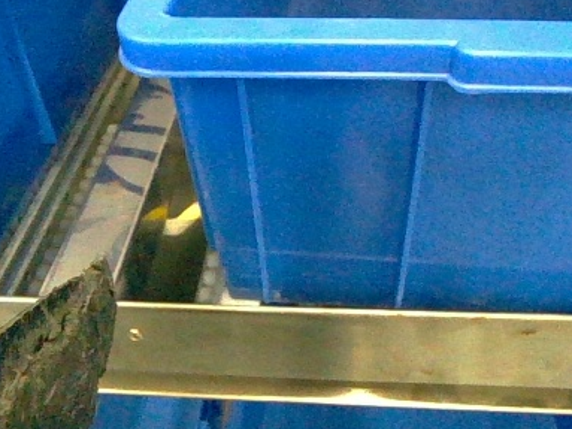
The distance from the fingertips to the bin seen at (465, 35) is 4.5 inches.
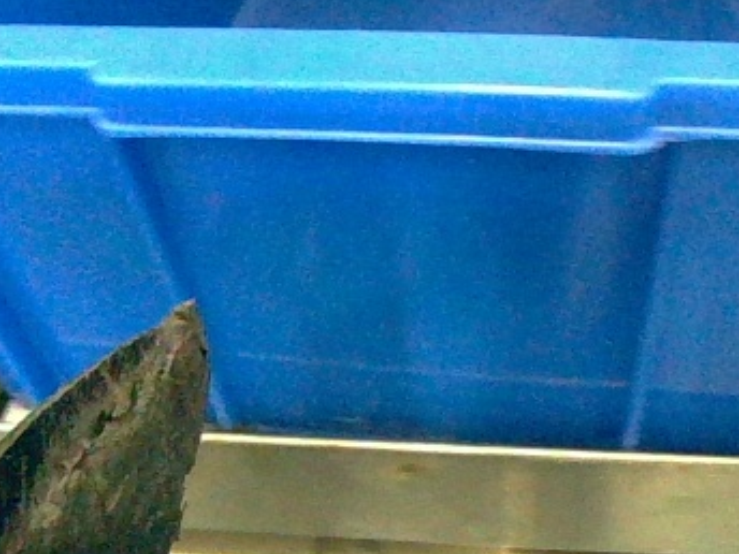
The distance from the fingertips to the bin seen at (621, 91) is 3.0 inches.
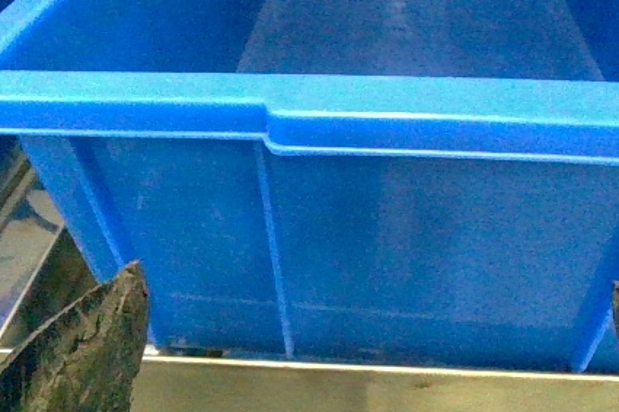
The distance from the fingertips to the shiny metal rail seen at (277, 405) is 7.9 inches.
